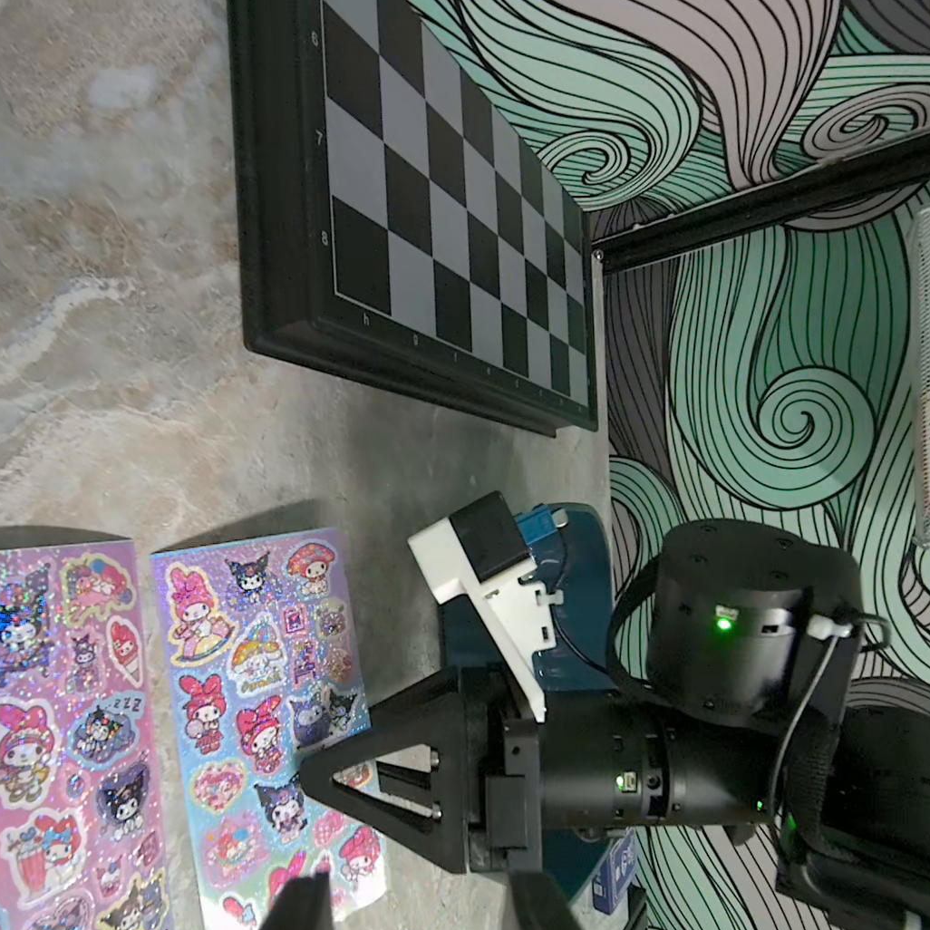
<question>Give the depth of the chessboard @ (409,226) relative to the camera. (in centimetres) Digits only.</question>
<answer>31.6</answer>
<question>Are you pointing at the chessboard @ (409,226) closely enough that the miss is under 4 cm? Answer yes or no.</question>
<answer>No</answer>
